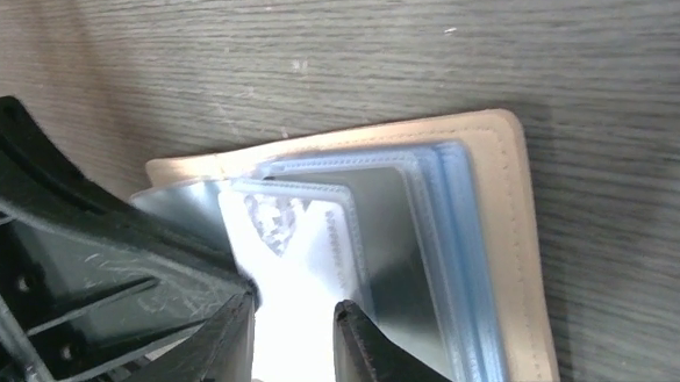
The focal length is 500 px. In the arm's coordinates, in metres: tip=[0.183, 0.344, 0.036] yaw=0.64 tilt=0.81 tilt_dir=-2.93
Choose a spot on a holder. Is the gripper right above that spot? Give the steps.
Holder: at (513, 252)
Spot straight below the gripper: (315, 292)
Gap right in the image ~ 0.052 m
Gap up in the image ~ 0.033 m
Image right, in the arm's axes = (cos(yaw), sin(yaw)) = (cos(0.64), sin(0.64)) = (0.802, 0.597)
Image up, in the arm's axes = (-sin(yaw), cos(yaw)) = (-0.597, 0.802)
Move = gap right * image right + gap up * image up = 0.052 * (0.802, 0.597) + 0.033 * (-0.597, 0.802) = (0.022, 0.058) m
Goal = tip + move = (0.183, 0.344) + (0.022, 0.058) = (0.205, 0.402) m
Distance to move = sqrt(0.022**2 + 0.058**2) = 0.062 m
Lined up (within 0.02 m)? 0.062 >= 0.02, so no
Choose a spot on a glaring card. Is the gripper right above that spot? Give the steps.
Glaring card: at (292, 252)
Spot straight below the gripper: (315, 292)
Gap right in the image ~ -0.008 m
Gap up in the image ~ 0.011 m
Image right, in the arm's axes = (cos(yaw), sin(yaw)) = (cos(0.64), sin(0.64)) = (0.802, 0.597)
Image up, in the arm's axes = (-sin(yaw), cos(yaw)) = (-0.597, 0.802)
Move = gap right * image right + gap up * image up = -0.008 * (0.802, 0.597) + 0.011 * (-0.597, 0.802) = (-0.013, 0.004) m
Goal = tip + move = (0.183, 0.344) + (-0.013, 0.004) = (0.170, 0.348) m
Distance to move = sqrt((-0.013)**2 + 0.004**2) = 0.014 m
Lined up (within 0.02 m)? 0.014 < 0.02, so yes
